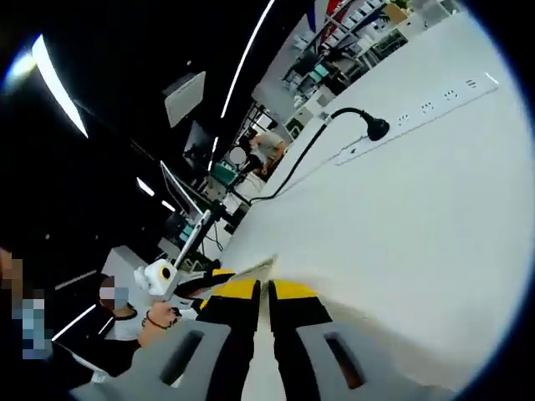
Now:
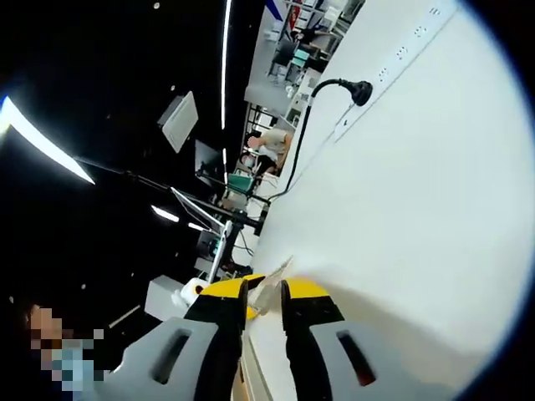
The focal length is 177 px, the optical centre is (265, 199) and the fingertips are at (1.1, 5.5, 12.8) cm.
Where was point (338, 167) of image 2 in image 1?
[336, 189]
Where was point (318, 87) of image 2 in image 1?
[339, 111]
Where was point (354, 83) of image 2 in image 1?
[374, 118]
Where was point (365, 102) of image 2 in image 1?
[379, 138]
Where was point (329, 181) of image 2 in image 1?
[324, 200]
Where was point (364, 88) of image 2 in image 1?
[382, 126]
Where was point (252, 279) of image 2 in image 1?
[221, 274]
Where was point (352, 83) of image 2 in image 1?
[372, 118]
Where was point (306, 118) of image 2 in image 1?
[317, 135]
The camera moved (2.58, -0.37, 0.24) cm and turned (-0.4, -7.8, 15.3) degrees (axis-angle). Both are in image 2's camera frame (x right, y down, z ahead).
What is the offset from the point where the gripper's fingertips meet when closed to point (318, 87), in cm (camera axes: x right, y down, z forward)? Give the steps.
In image 1: (339, 111)
Lens distortion: large, but it has little effect on this depth
Without the rotation = (339, 111) rotated by (0.4, 7.8, -15.3) degrees = (341, 83)
Parallax in x = 341 − 318 = 23 px
Pixels from centre = 341 − 265 = 76 px
Depth = (focal length × move right − pixels from centre × move ahead) ÷ parallax = (177 × 2.58 − 76 × 0.24) ÷ 23 = (456.66 − 18.24) ÷ 23 = 438.42 ÷ 23 = 19.1 cm
Right of the camera ≈ 6.9 cm
Down from the camera ≈ -14.9 cm
Offset = (right, down, depth) − fingertips = (6.9, -14.9, 19.1) − (1.1, 5.5, 12.8) = (5.8, -20.4, 6.3) cm
Between the fingers? no
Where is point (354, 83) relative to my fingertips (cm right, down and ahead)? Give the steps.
In image 1: (374, 118)
Lens distortion: too large to triangulate
Estimated depth ≈ 16.5 cm
Right of the camera ≈ 11.2 cm
Down from the camera ≈ -14.7 cm
Offset = (right, down, depth) − fingertips = (11.2, -14.7, 16.5) − (1.1, 5.5, 12.8) = (10.1, -20.2, 3.7) cm
Between the fingers? no
